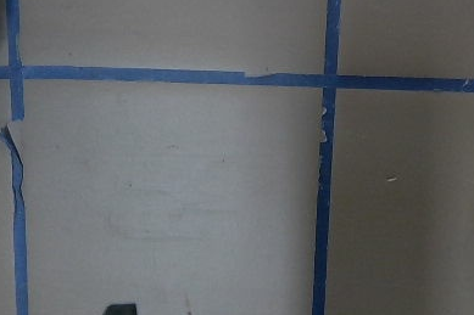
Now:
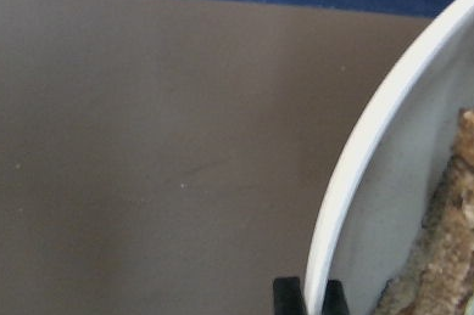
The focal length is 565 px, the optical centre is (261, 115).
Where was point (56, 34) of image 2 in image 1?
[442, 110]
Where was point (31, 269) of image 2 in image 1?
[424, 212]
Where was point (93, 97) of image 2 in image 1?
[455, 135]
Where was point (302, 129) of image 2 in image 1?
out of view
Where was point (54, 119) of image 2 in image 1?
[439, 145]
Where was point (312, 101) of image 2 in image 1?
out of view
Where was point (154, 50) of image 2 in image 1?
out of view
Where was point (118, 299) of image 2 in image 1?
[461, 230]
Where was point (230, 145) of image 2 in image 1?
out of view
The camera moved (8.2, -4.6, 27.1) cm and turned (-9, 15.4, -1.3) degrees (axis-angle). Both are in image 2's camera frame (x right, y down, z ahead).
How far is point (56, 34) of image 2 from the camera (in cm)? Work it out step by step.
Same point in image 1: (442, 110)
Lens distortion: small
Without the rotation = (442, 110) rotated by (9, -15.4, 1.3) degrees = (286, 25)
Disparity in x = 286 - 56 = 230 px
Pixels from centre = 286 - 261 = 25 px
Depth = (focal length · move right - pixels from centre · move ahead) / disparity = (565 · 8.2 - 25 · 27.1) / 230 = (4633 - 677.5) / 230 = 3955.5 / 230 = 17.2 cm
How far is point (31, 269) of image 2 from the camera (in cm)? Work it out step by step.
Same point in image 1: (424, 212)
Lens distortion: small
Without the rotation = (424, 212) rotated by (9, -15.4, 1.3) degrees = (265, 122)
Disparity in x = 265 - 31 = 234 px
Pixels from centre = 265 - 261 = 4 px
Depth = (focal length · move right - pixels from centre · move ahead) / disparity = (565 · 8.2 - 4 · 27.1) / 234 = (4633 - 108.4) / 234 = 4524.6 / 234 = 19.3 cm
